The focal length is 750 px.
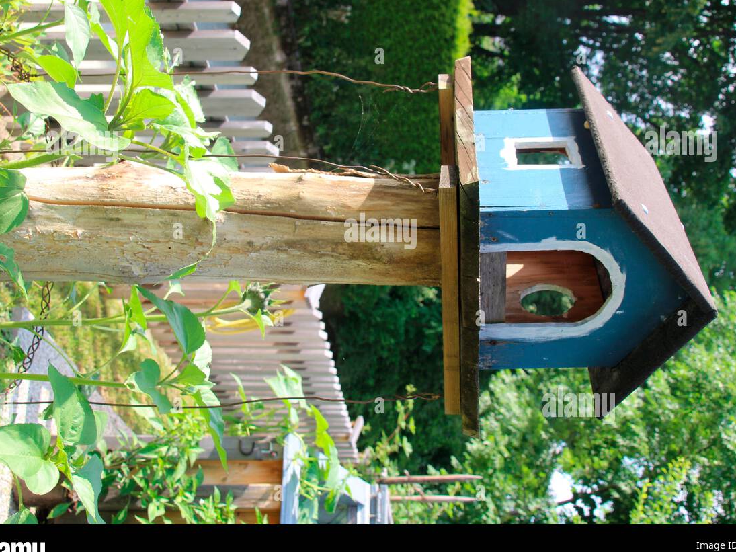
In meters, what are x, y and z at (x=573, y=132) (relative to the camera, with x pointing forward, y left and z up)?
(2.41, -0.67, 0.47)

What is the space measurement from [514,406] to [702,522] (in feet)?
9.61

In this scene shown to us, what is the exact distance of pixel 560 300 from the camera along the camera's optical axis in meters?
10.5

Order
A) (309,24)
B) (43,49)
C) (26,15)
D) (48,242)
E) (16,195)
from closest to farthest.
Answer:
(16,195), (48,242), (43,49), (26,15), (309,24)

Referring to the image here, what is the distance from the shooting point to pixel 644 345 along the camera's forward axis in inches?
90.8

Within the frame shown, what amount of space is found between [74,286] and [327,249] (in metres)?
1.21

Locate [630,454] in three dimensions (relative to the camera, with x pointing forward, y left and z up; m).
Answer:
(8.14, -2.85, -1.93)

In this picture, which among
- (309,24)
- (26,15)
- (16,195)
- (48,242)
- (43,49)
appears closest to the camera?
(16,195)

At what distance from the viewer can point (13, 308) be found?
12.4ft

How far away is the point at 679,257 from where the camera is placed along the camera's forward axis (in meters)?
2.14

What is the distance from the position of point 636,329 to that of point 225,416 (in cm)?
271

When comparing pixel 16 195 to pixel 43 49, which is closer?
pixel 16 195

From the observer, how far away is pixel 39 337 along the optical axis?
8.14 ft

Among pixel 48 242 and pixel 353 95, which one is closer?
pixel 48 242

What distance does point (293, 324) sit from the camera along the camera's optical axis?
511 centimetres

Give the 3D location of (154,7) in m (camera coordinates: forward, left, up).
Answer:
(4.13, 1.18, 1.48)

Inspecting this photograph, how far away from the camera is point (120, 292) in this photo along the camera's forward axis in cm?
511

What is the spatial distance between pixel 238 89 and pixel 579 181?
10.4 feet

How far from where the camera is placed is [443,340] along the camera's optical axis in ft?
7.13

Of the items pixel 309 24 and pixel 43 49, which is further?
pixel 309 24

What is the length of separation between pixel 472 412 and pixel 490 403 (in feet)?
26.1

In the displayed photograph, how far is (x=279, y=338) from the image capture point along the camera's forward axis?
207 inches
